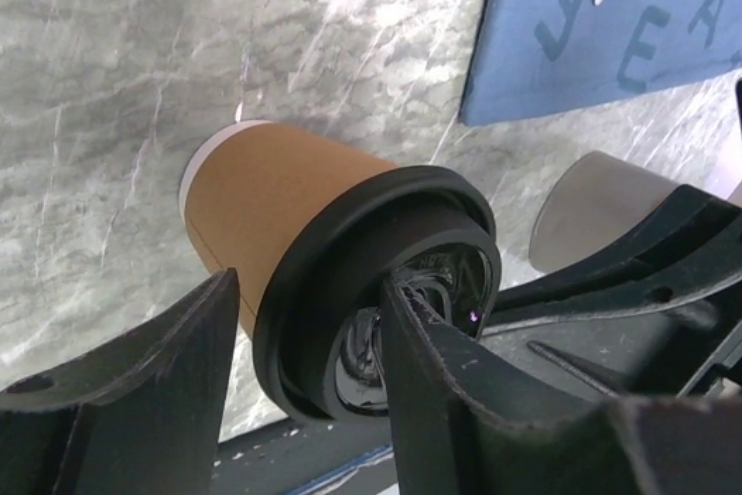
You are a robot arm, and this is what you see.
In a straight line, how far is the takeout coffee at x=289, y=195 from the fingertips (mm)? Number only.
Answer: 28
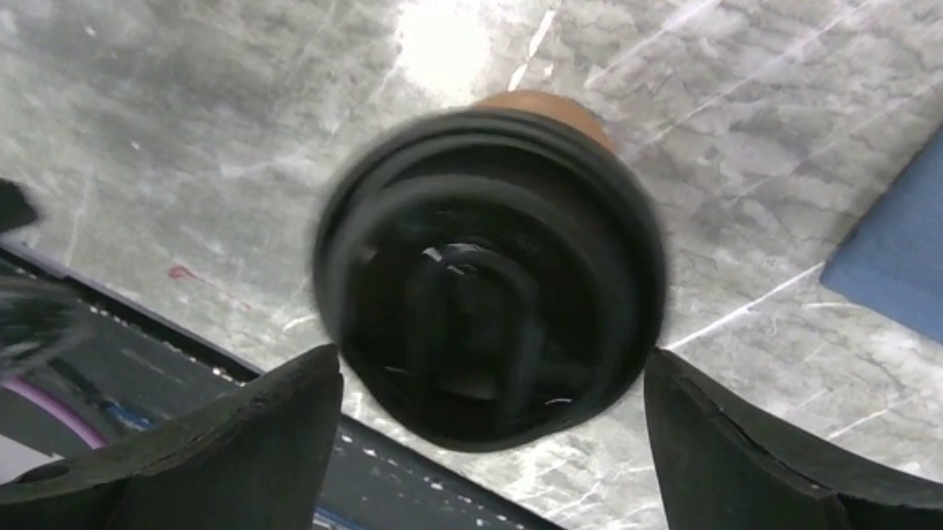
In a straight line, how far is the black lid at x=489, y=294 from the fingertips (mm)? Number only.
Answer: 19
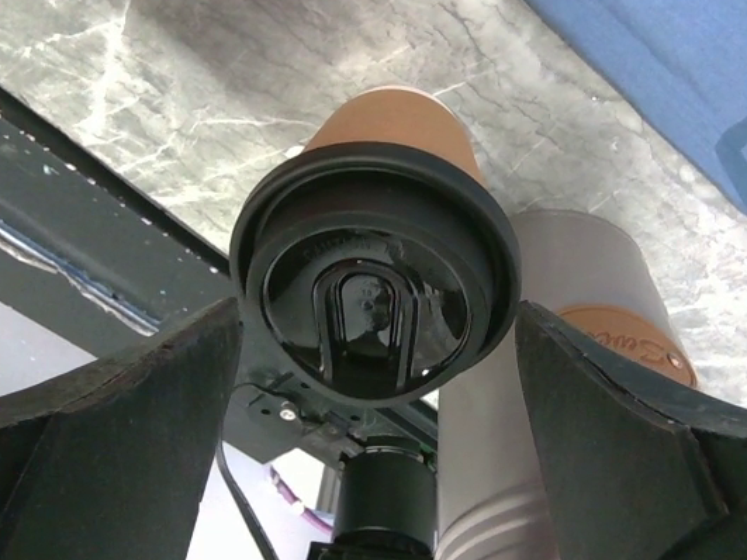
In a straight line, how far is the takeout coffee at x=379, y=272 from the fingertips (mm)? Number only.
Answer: 12
